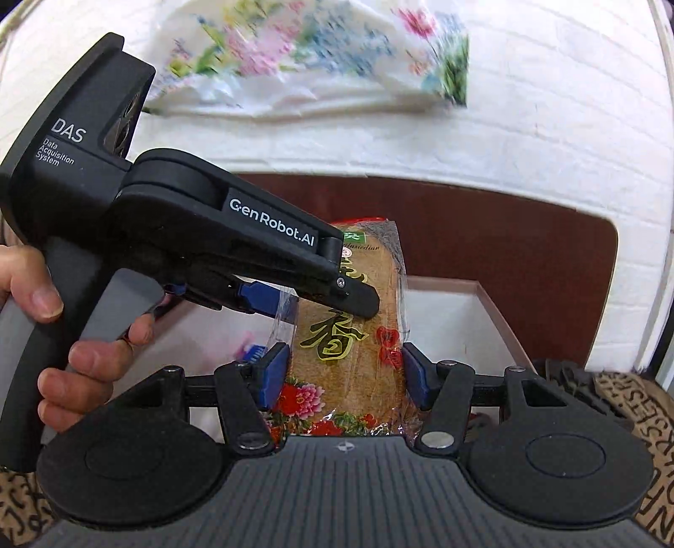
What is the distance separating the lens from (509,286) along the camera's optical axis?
359mm

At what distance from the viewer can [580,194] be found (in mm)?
355

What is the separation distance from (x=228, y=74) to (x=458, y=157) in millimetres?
324

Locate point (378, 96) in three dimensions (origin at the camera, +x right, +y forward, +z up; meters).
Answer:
(0.038, 0.332, 0.212)

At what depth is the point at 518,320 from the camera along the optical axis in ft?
1.207

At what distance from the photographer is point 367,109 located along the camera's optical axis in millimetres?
357

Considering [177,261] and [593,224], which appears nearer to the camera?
[177,261]

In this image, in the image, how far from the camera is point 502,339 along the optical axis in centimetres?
25.7

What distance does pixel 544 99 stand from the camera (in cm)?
32.5

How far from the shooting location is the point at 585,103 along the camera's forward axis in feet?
1.031

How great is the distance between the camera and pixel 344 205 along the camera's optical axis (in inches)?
14.25

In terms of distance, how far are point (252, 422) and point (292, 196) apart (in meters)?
0.333

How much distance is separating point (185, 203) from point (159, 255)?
35 millimetres

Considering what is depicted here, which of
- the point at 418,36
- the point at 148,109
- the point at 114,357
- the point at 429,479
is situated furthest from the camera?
the point at 148,109

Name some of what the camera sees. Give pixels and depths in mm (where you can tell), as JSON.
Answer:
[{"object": "white box", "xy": [476, 321], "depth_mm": 340}, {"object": "packaged insole", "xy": [350, 337]}]

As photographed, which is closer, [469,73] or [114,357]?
[114,357]

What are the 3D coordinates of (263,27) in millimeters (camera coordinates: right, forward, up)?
(-103, 291, 307)

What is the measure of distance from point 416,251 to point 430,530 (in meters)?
0.344
